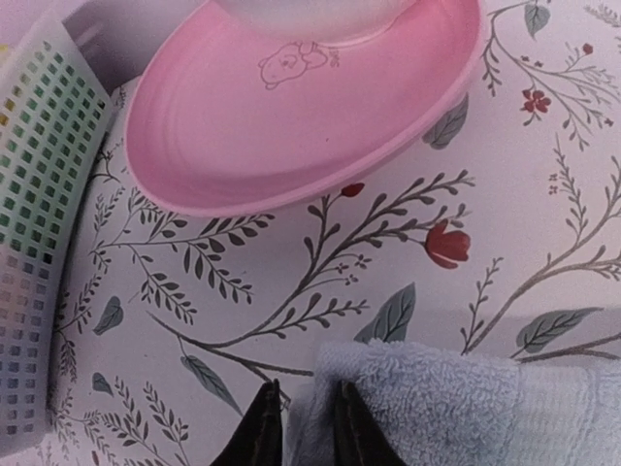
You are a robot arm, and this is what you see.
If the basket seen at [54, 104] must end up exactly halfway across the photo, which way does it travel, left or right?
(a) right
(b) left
(a)
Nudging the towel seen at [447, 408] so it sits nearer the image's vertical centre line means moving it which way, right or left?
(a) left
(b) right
(a)
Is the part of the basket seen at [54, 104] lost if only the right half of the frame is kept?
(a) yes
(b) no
(a)
